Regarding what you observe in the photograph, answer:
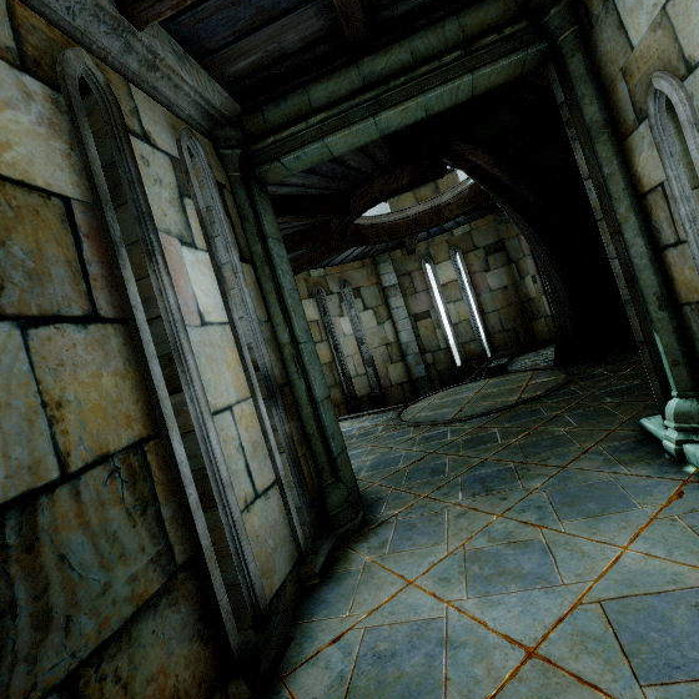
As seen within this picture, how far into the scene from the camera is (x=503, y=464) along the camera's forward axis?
4159 mm

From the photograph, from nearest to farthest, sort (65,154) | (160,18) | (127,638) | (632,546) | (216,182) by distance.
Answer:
(127,638) < (65,154) < (632,546) < (160,18) < (216,182)

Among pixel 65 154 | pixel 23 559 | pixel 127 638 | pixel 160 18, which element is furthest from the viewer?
pixel 160 18

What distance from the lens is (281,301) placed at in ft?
13.1

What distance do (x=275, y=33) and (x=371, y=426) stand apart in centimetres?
653

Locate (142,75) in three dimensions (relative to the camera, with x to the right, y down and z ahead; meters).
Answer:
(-1.48, -1.97, 2.83)

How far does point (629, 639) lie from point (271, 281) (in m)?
3.44

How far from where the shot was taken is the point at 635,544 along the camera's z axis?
93.9 inches

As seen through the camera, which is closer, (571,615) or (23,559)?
(23,559)

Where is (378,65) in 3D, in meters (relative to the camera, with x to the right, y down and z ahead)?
(0.27, -2.59, 3.52)

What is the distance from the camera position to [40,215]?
181cm

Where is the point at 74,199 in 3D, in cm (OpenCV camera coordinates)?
(-138, -76, 201)

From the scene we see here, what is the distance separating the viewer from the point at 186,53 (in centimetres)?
328

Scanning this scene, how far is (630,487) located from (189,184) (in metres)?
4.07

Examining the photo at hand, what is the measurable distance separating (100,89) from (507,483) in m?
4.29

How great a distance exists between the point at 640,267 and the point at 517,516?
7.23 ft

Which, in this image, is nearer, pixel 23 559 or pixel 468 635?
pixel 23 559

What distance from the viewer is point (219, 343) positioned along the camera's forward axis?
2.86 m

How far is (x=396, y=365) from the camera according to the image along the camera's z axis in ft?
40.3

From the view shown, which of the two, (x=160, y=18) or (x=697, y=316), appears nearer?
(x=160, y=18)

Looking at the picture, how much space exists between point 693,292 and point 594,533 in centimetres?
182

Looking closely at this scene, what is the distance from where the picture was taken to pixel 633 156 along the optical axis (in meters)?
2.93

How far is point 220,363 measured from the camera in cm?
280
